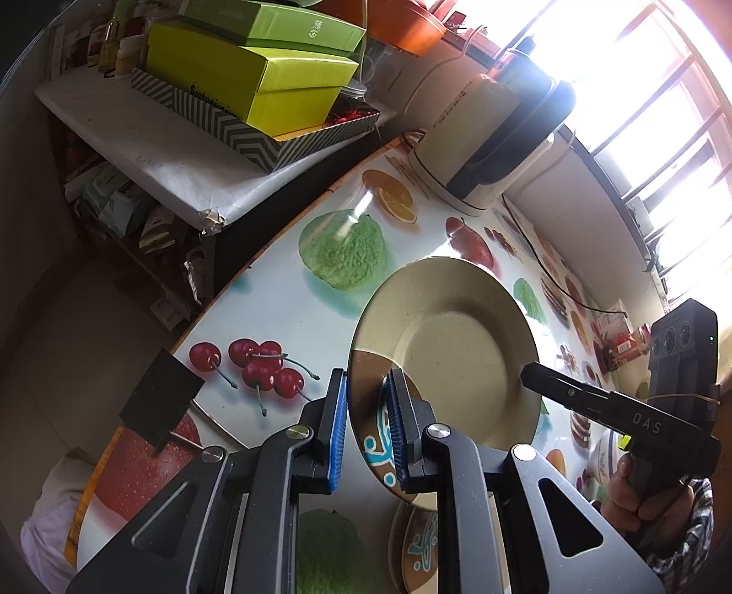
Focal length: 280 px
[request] Looking at this photo, what's the depth of the spot at <294, 373> (centimeters)? Roughly is fine. Reply in plain English.
[reply] It's 16 centimetres away.
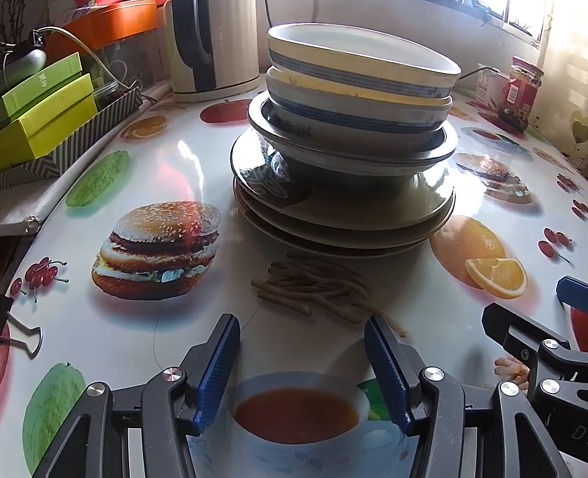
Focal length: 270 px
[request] Looking at this photo, what's the depth of the spot at <440, 352> (centimeters)? Roughly is fine. Reply in plain English.
[reply] It's 11 centimetres away.
